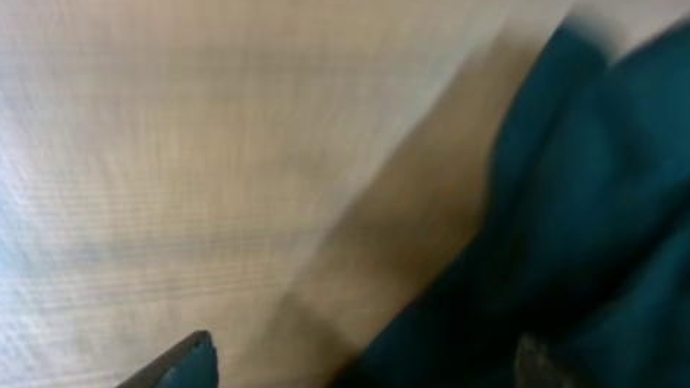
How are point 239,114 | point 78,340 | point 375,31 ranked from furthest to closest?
point 375,31 > point 239,114 > point 78,340

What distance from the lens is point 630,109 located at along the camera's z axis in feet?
0.638

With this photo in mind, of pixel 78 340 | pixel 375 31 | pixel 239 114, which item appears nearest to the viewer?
pixel 78 340

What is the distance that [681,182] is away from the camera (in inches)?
7.88

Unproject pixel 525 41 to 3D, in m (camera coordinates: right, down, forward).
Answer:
(0.081, -0.068, 0.208)

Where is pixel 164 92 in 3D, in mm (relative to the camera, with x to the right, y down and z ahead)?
(-58, -32, 155)

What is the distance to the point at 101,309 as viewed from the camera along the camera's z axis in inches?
5.62

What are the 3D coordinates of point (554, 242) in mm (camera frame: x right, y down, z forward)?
(82, 19, 181)

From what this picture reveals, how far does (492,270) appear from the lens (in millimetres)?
182

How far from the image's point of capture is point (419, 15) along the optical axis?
190mm

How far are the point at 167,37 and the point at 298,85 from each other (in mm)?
45

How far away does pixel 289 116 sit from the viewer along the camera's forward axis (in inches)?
6.60

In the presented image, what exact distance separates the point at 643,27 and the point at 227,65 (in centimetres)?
21.2

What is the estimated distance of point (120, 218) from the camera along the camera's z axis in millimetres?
147

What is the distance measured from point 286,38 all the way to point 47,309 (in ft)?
0.371

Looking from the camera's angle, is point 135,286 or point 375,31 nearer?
point 135,286

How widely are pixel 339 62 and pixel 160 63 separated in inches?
2.41

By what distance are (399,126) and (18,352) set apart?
13.9 cm

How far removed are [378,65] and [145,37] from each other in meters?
0.081

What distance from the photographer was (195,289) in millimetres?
152

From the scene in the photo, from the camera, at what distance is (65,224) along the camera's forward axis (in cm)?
14.2

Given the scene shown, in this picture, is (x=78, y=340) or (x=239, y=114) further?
(x=239, y=114)
